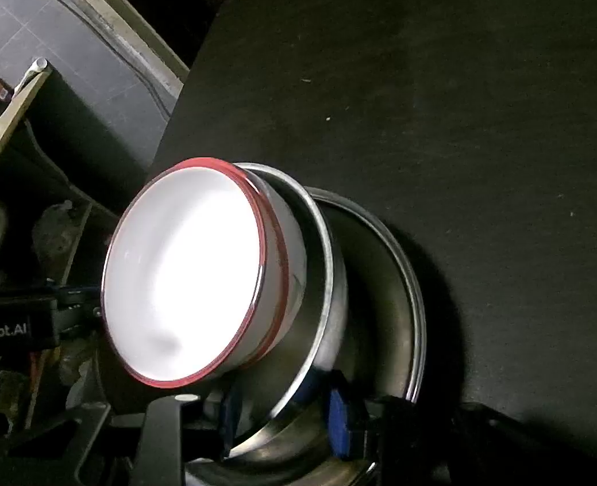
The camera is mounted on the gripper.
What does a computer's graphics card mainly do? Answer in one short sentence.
It processes and produces the images shown on the screen.

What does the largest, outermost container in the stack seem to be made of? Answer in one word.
Metal

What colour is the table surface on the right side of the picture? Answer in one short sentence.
The table surface is black.

the depth at the spot seen at (x=401, y=291) in inches?
approximately 5.8 in

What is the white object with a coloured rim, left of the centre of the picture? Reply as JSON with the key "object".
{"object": "bowl"}

